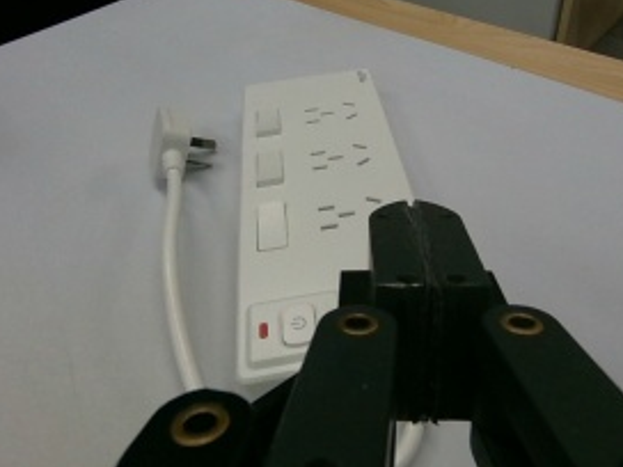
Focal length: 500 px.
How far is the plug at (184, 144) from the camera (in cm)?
28.2
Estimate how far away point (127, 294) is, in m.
0.242
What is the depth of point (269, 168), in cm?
26.2
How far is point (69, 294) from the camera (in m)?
0.244
